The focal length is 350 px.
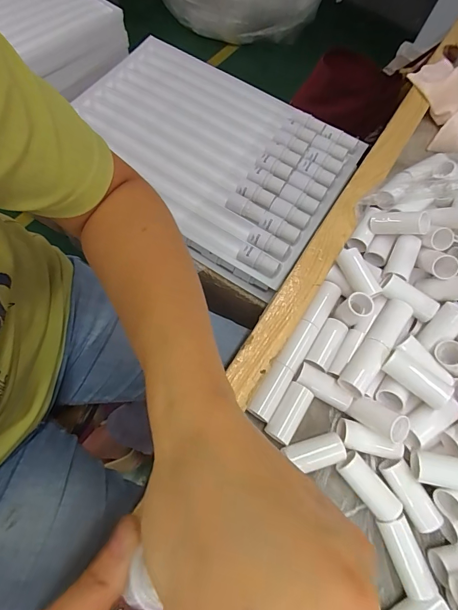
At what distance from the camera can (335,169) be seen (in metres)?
0.54

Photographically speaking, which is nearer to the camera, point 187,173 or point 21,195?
point 21,195

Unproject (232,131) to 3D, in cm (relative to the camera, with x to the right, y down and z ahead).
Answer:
(0.5, -29.6, 56.1)

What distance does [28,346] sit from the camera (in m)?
0.35

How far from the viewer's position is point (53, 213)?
0.815 feet

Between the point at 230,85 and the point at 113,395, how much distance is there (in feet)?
1.79

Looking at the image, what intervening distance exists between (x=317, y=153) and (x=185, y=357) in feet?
1.57

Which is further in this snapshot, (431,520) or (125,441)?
(125,441)

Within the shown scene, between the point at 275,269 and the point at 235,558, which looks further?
the point at 275,269

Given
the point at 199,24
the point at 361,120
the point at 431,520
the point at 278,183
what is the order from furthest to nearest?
the point at 199,24, the point at 361,120, the point at 278,183, the point at 431,520

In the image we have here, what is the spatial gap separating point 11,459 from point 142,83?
591mm

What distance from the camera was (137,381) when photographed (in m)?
0.47

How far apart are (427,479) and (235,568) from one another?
8.65 inches

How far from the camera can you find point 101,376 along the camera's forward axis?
1.456 feet

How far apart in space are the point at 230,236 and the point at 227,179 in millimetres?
95

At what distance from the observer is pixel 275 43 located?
1.33 m

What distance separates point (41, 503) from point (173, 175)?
43.6 cm

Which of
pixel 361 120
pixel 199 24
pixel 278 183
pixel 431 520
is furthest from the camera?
pixel 199 24

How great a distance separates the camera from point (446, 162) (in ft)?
1.20

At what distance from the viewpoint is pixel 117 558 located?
6.80 inches

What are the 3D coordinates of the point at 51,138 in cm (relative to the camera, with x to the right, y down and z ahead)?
(-11.7, -11.1, 21.2)

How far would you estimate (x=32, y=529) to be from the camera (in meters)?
0.36

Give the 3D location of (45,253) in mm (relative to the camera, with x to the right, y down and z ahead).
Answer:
(-225, -67, 412)
